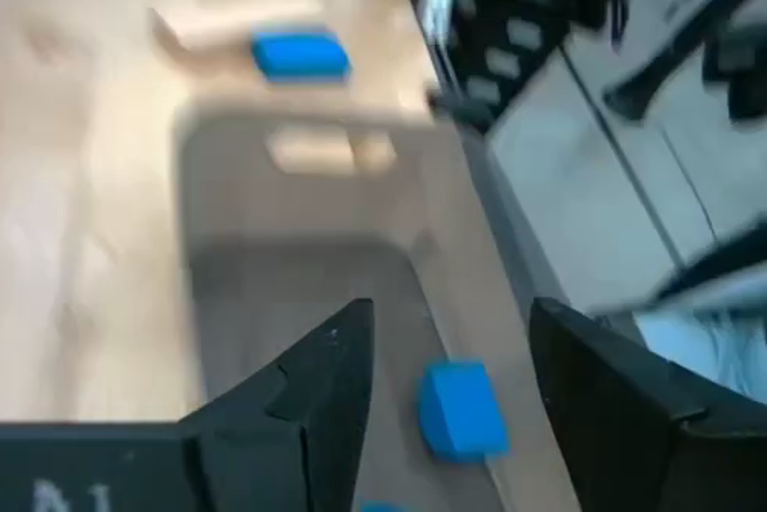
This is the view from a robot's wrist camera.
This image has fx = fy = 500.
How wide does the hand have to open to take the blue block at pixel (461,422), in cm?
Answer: Something like 4cm.
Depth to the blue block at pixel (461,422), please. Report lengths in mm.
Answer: 209mm from the camera.
